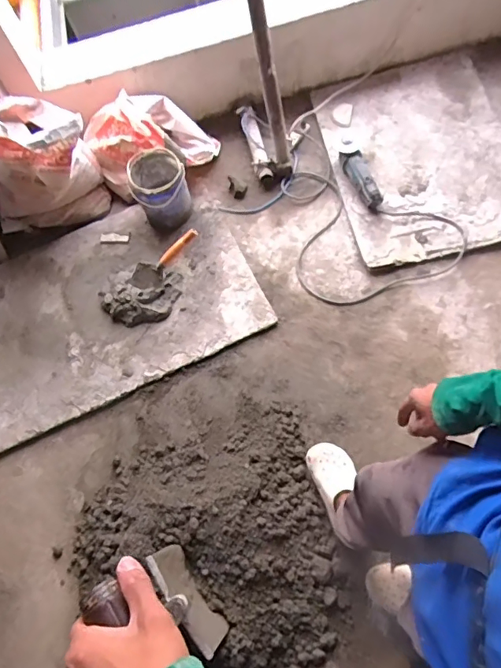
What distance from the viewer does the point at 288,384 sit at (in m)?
1.367

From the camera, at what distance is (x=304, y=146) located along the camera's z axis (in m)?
1.667

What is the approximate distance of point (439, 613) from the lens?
465 millimetres

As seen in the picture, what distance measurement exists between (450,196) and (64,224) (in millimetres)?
1277

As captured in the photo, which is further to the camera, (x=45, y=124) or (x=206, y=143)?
(x=206, y=143)

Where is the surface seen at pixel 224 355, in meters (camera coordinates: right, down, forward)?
(-0.076, 0.064, 1.430)

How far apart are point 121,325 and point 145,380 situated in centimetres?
19.6

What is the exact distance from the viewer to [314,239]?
1.575 m

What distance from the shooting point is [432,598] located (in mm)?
479

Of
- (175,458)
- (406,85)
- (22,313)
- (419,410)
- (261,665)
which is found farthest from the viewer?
(406,85)

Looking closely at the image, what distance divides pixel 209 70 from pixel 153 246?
65.8 cm

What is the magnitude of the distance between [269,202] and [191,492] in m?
0.960

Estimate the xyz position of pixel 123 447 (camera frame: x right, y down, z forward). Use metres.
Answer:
(-0.355, 0.315, 1.343)

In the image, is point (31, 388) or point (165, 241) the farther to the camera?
point (165, 241)

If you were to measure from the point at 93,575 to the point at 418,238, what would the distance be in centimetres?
131.6

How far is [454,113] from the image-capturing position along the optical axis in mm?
1674

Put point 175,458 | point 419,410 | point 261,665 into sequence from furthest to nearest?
1. point 175,458
2. point 261,665
3. point 419,410

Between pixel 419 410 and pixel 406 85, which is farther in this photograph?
pixel 406 85

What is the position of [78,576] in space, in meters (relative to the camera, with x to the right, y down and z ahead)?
(-0.436, 0.614, 1.220)

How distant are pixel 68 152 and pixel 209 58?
0.682 meters

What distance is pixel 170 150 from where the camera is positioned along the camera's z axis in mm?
1451

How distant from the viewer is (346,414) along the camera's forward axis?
1.319 meters

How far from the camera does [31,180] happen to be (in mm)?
1414
